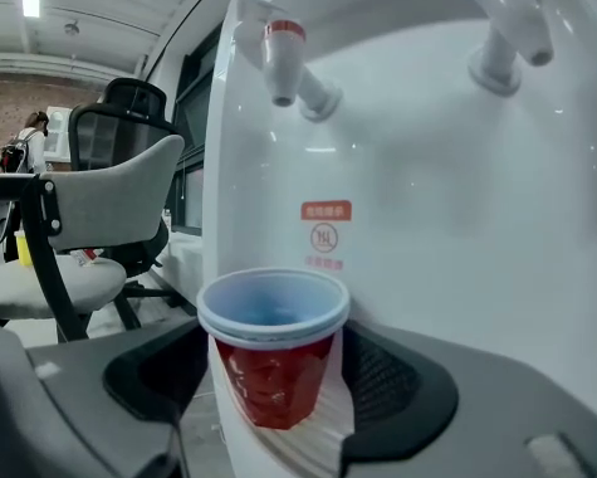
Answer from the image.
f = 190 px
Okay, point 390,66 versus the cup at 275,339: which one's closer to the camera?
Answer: the cup at 275,339
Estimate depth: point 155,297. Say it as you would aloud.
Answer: one hundred three centimetres
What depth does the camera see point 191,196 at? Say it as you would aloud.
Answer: one hundred sixty-eight centimetres
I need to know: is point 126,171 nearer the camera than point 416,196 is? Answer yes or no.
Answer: no
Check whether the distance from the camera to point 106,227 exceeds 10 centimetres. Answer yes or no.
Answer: yes
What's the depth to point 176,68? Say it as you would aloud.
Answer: one hundred forty-seven centimetres
